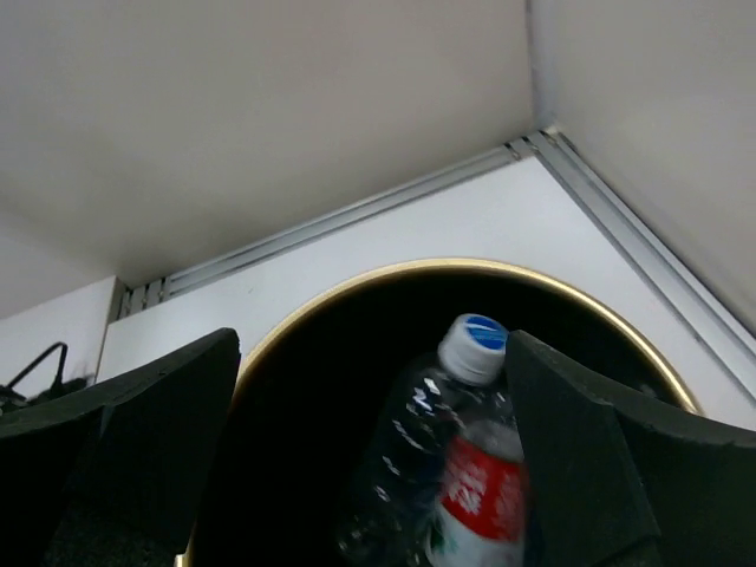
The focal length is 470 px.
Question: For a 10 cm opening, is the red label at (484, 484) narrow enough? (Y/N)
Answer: Y.

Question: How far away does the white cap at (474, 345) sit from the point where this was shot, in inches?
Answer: 10.6 in.

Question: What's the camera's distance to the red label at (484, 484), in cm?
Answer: 28.3 cm.

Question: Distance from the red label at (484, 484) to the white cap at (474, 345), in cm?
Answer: 8.9 cm.

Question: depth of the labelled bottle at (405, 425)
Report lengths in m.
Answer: 0.297 m.

